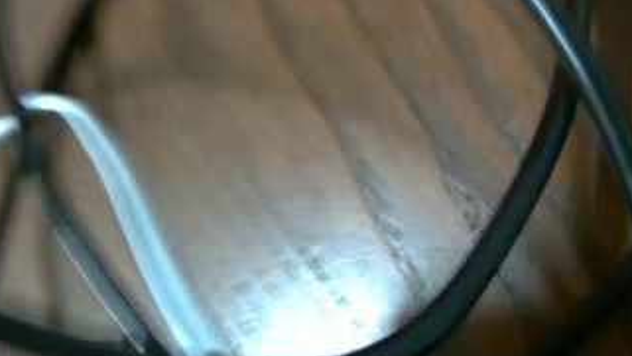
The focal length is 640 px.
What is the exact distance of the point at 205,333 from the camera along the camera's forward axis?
5.42 inches

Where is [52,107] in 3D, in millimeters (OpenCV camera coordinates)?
(-62, -17, 160)

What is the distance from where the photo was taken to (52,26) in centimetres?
16.0

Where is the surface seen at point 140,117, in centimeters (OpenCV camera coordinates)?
(-3.8, -1.3, 14.7)

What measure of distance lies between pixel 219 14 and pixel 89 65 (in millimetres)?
37

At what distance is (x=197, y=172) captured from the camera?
13.9cm

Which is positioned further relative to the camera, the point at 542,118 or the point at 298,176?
the point at 298,176

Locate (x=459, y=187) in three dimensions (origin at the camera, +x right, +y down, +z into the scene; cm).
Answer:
(2.5, 0.2, 11.1)

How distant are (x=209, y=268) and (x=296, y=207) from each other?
25 millimetres

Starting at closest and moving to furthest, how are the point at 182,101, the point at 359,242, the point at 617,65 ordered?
the point at 617,65 → the point at 359,242 → the point at 182,101

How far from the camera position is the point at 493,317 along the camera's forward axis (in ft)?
0.352

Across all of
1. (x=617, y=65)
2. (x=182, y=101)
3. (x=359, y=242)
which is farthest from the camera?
(x=182, y=101)

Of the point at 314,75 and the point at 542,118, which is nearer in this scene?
the point at 542,118

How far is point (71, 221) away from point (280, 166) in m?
0.059

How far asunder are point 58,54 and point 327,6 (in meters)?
0.072

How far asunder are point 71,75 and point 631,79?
4.80 inches

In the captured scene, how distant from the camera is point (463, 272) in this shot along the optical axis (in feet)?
0.359

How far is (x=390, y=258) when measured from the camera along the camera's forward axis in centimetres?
11.7

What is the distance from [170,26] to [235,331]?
0.066 meters

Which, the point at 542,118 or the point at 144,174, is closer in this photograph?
the point at 542,118

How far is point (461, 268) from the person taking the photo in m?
0.110

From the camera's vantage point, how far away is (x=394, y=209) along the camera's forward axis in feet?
0.383

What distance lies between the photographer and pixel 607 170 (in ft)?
0.325
